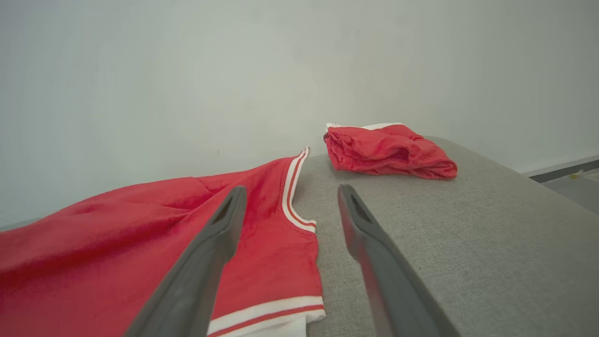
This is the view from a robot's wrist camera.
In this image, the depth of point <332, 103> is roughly 21.8 in.
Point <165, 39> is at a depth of 18.1 in.
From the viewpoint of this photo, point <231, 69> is 19.6 in away.
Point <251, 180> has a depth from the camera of 10.8 in.
